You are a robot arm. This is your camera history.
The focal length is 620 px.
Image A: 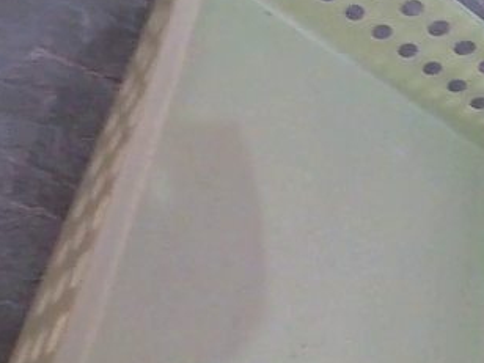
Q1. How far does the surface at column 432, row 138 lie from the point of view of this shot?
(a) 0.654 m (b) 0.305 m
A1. b

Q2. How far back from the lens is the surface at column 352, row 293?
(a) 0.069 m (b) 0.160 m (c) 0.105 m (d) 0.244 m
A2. d

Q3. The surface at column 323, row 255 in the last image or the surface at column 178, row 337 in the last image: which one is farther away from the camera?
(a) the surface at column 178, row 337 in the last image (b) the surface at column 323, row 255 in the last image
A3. b

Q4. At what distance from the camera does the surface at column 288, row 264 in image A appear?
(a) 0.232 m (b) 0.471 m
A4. a

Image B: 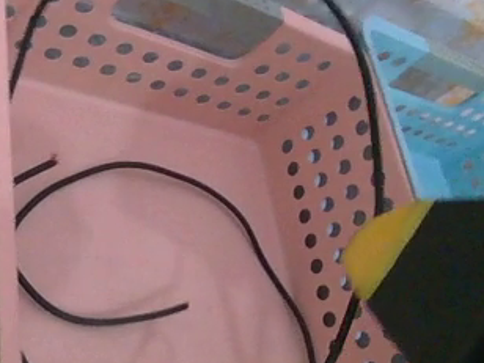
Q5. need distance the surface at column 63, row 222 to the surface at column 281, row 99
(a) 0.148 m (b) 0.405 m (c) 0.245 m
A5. a

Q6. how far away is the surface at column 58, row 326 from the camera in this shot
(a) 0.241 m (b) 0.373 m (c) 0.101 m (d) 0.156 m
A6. a

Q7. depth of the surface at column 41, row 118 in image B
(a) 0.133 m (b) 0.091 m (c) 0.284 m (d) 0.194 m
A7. c

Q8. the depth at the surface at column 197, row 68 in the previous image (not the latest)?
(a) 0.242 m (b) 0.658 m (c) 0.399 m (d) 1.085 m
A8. a

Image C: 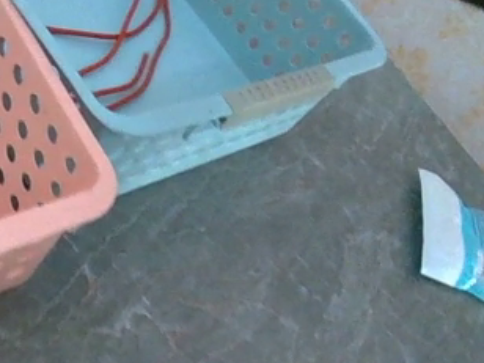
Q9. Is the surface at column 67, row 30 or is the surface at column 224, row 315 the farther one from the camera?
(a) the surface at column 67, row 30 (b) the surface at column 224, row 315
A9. a

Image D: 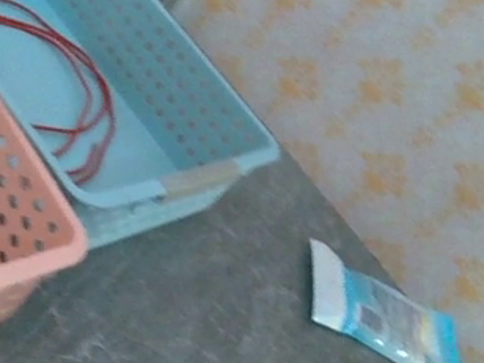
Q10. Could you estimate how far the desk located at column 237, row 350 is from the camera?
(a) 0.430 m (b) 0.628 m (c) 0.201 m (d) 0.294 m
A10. a

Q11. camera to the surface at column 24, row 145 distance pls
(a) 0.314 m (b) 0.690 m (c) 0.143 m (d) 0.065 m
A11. a

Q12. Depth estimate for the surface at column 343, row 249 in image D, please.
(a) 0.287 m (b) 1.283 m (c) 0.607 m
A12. c

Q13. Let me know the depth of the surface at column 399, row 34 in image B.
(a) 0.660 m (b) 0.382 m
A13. b

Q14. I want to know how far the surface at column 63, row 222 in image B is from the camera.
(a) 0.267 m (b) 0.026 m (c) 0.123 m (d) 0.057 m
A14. a

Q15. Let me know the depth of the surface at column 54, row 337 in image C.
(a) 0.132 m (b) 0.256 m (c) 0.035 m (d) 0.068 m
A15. b

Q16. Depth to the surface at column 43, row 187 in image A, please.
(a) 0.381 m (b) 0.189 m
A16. b

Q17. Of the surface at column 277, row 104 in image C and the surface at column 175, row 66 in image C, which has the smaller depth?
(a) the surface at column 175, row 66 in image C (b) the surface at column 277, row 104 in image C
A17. b

